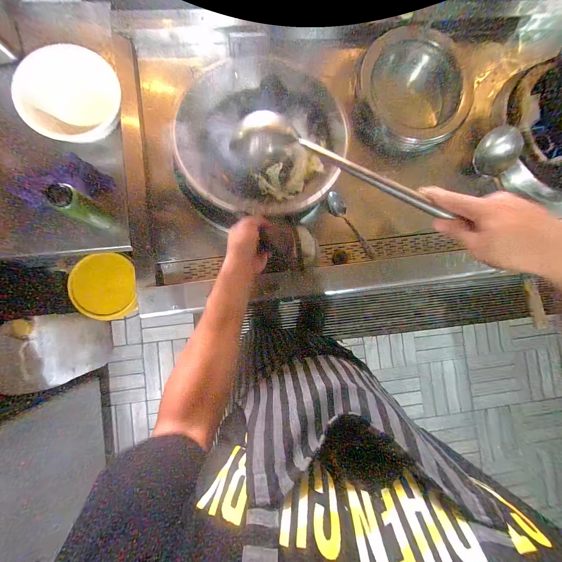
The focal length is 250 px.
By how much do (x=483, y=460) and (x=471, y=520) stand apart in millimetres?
1610

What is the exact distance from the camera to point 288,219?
0.479 meters

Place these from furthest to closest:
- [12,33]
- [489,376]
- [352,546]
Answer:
1. [489,376]
2. [12,33]
3. [352,546]

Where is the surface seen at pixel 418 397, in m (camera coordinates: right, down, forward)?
(0.787, 0.666, 1.420)

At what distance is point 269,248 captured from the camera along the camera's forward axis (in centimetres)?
45.5

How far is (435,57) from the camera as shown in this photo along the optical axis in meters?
0.636

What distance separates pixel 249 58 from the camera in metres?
0.525

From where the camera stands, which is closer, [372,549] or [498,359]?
[372,549]

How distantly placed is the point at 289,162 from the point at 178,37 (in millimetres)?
464

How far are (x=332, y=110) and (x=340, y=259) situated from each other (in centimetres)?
33.2

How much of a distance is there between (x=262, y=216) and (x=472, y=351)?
1.702m

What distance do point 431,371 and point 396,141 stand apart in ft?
4.189

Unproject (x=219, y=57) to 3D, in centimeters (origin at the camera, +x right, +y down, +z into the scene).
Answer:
(-16.5, -60.2, 66.8)

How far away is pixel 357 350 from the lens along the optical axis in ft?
4.532

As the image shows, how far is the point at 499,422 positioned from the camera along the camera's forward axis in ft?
4.534

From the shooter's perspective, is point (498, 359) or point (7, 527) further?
point (498, 359)

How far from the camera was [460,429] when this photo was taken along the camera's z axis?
1398 mm

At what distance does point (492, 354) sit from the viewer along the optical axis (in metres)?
1.434

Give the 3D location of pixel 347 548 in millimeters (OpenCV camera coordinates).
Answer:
(46, 185, 172)

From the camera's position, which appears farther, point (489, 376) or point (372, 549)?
point (489, 376)

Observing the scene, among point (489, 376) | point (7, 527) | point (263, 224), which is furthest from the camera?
point (489, 376)

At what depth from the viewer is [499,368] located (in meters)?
1.426

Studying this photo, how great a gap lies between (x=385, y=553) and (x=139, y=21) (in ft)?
3.285
